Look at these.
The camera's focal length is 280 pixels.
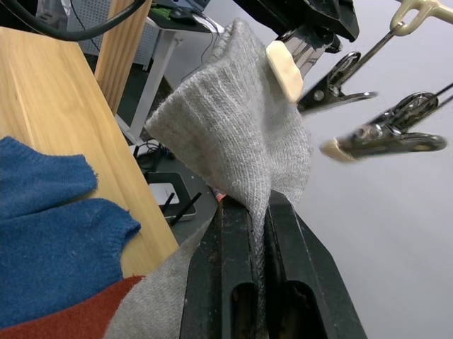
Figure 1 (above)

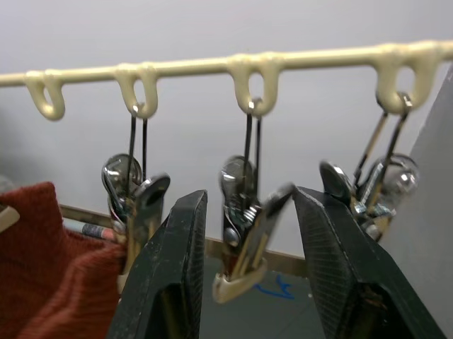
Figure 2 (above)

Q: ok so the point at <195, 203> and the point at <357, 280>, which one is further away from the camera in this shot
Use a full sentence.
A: Ranking the point at <195, 203> and the point at <357, 280> by depth, the farther comes out as the point at <195, 203>.
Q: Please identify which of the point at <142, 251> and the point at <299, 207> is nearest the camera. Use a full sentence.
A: The point at <142, 251> and the point at <299, 207> differ in depth, and the closer of them is the point at <142, 251>.
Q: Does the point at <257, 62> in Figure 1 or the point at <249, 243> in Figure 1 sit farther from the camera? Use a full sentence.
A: Between the point at <257, 62> in Figure 1 and the point at <249, 243> in Figure 1, the object deeper in the scene is the point at <257, 62> in Figure 1.
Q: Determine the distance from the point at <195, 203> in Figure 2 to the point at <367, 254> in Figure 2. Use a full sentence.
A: A straight line from the point at <195, 203> in Figure 2 to the point at <367, 254> in Figure 2 would be 49 mm long.
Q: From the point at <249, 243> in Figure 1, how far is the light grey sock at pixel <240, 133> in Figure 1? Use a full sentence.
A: Measured in 3D, the distance from the point at <249, 243> in Figure 1 to the light grey sock at pixel <240, 133> in Figure 1 is 30 mm.
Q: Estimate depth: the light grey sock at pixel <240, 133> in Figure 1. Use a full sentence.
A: In camera coordinates, the light grey sock at pixel <240, 133> in Figure 1 has a depth of 77 mm.
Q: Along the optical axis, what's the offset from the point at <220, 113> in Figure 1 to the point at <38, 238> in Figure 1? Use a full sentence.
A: Behind the point at <220, 113> in Figure 1, at a greater camera distance, sits the point at <38, 238> in Figure 1, by 126 mm.
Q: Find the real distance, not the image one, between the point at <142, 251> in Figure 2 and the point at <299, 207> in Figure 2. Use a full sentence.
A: The point at <142, 251> in Figure 2 and the point at <299, 207> in Figure 2 are 58 mm apart.
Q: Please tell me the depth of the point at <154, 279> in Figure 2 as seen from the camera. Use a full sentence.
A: Relative to the camera, the point at <154, 279> in Figure 2 sits at a depth of 61 mm.
